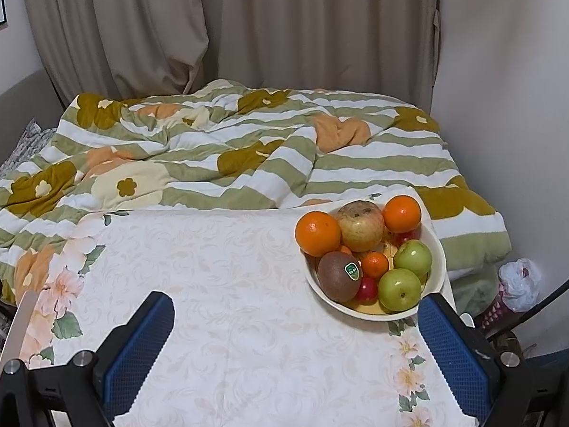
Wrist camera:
x, y, z in centimetres of the kiwi relative to the camera (x right, y down, z forward)? -> (5.1, 7.0, 32.3)
Suppose the camera sits at the origin with axes x right, y down, z forward. Where, in centimetres, is the small mandarin? -> (10.4, 6.3, 35.7)
What is the position of the russet apple expressed in the camera frame? Axes: x right, y down, z forward. Answer in centimetres. -> (8.5, 1.4, 37.1)
